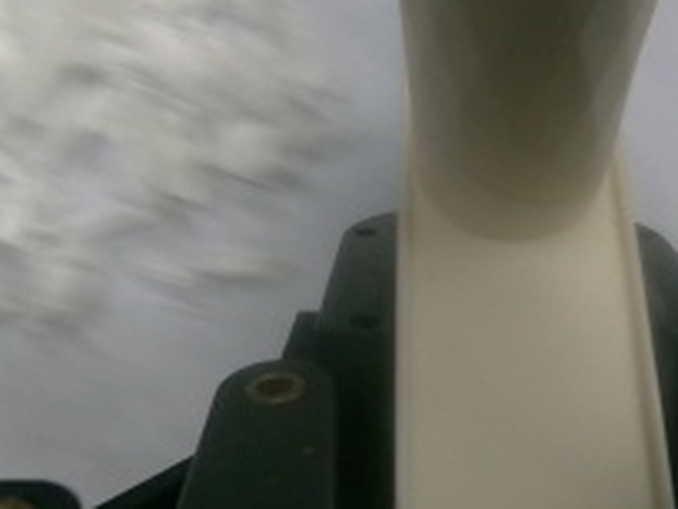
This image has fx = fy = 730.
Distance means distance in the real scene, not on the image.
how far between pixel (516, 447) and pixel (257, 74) 5.3 in
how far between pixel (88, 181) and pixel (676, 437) 5.3 in
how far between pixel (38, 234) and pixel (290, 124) 2.4 in
